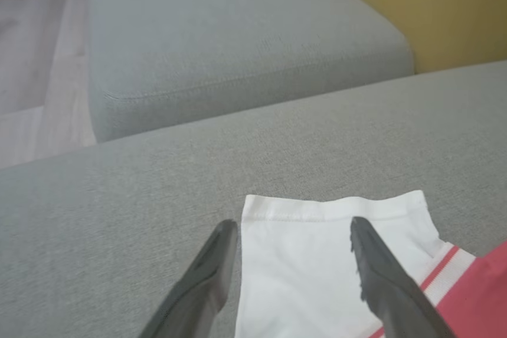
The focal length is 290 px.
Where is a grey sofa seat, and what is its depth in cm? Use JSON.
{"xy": [214, 46], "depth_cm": 42.9}
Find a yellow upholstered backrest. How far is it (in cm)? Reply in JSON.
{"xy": [471, 20], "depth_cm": 47.6}
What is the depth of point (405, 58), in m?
0.53
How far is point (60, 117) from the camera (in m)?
0.86
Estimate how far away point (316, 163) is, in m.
0.25
